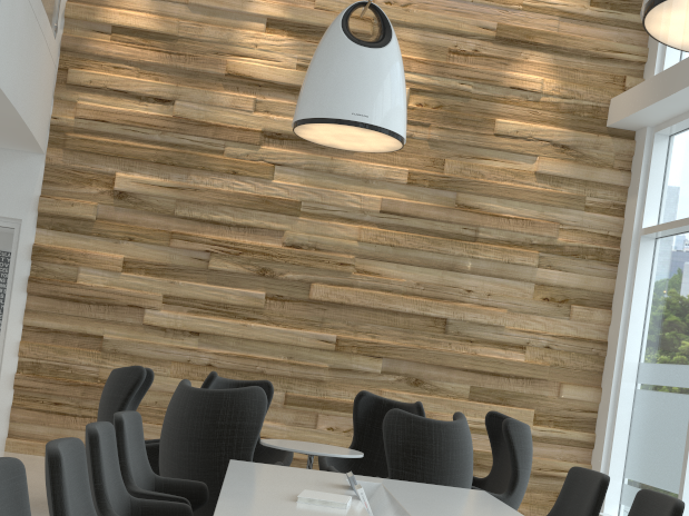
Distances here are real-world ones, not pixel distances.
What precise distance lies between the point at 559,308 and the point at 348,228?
2419mm

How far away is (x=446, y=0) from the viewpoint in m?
10.8

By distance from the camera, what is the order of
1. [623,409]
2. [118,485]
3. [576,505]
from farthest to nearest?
[623,409], [576,505], [118,485]

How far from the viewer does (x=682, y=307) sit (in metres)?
9.54

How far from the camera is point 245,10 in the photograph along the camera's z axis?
10.7 metres

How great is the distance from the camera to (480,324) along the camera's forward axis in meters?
10.5

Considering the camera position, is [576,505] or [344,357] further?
[344,357]

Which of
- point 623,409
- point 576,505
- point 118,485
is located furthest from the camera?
point 623,409

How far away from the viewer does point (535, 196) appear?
1064 centimetres

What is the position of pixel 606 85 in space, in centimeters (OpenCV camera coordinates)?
(282, -185, 1082)

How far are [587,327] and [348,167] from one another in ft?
10.1

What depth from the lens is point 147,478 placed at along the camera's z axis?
5.20 m

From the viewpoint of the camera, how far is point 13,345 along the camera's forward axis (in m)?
10.3

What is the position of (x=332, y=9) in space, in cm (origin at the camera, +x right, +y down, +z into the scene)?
(-12, -260, 1074)

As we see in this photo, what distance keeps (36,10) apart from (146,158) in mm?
2039

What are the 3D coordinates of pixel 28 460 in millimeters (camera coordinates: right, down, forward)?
(-3113, 1999, 9660)

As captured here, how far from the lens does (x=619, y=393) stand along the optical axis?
33.4 ft

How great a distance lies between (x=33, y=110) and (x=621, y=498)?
696cm

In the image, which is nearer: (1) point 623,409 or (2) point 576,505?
(2) point 576,505

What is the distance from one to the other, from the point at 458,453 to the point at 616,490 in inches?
182

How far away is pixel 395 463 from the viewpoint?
6077 mm

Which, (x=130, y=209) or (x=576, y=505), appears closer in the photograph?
(x=576, y=505)

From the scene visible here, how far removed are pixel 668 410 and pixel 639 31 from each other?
13.7 ft
